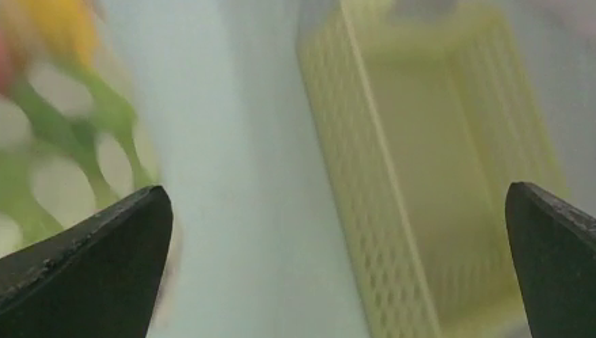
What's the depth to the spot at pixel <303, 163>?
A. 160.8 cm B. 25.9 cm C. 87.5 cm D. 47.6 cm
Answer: D
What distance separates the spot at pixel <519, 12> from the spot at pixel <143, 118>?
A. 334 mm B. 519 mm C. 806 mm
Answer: B
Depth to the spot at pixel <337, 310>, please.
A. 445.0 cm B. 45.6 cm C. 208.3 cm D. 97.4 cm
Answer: B
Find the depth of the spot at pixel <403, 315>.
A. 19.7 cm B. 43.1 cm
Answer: B
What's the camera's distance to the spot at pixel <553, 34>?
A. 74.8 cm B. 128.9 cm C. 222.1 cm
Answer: A
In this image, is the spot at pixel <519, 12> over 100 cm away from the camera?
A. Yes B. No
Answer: B
